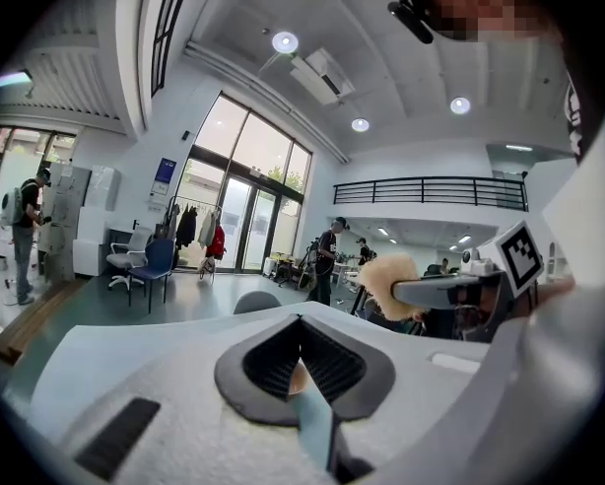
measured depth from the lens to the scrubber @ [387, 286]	6.7 in.
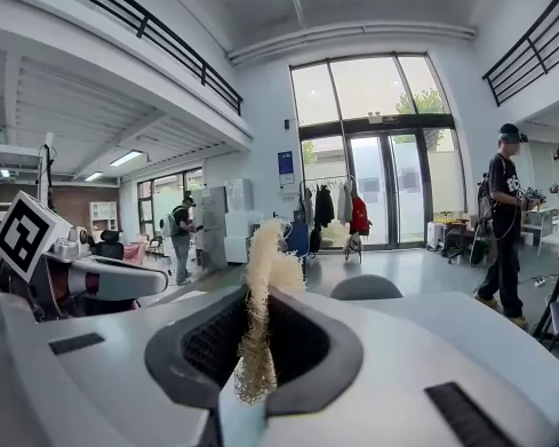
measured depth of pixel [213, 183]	148.9 in.
